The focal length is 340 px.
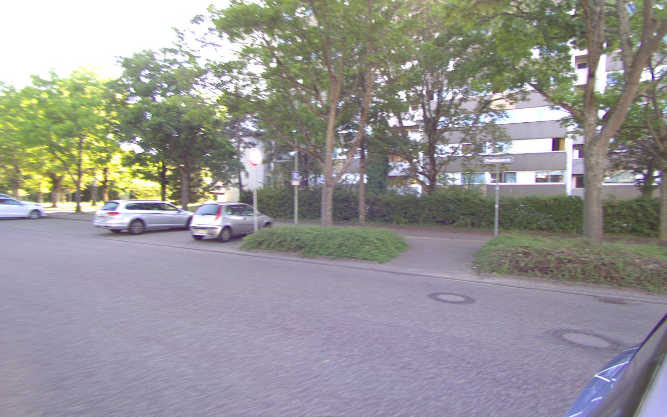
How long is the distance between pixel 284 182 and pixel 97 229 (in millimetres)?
11286

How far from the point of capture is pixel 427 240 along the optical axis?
43.3 ft

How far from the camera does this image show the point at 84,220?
71.5 feet

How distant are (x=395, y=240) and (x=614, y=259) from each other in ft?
17.6

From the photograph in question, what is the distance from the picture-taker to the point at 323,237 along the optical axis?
10.1 meters

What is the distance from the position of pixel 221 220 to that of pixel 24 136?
1950cm

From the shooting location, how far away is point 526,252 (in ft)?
26.2

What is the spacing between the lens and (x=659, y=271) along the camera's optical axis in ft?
22.2

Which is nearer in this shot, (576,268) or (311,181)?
(576,268)

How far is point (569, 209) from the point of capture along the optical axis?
15769 mm

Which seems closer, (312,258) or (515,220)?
(312,258)

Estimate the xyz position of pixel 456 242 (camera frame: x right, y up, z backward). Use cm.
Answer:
(466, -135, -1262)

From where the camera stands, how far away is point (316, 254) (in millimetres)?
9881

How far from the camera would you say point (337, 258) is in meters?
9.58

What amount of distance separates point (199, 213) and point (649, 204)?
60.3ft

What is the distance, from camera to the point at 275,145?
2201cm

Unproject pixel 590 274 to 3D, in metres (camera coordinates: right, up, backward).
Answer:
(5.42, -1.39, -7.15)

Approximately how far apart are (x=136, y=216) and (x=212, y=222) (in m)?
4.50

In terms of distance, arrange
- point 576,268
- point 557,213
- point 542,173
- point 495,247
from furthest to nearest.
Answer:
point 542,173, point 557,213, point 495,247, point 576,268

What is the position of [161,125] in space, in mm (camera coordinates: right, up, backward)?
(-8874, 4004, -18301)

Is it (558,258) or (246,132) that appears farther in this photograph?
(246,132)

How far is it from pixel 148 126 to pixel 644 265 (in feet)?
66.3

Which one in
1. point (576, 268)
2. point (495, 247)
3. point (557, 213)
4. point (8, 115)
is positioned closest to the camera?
point (576, 268)
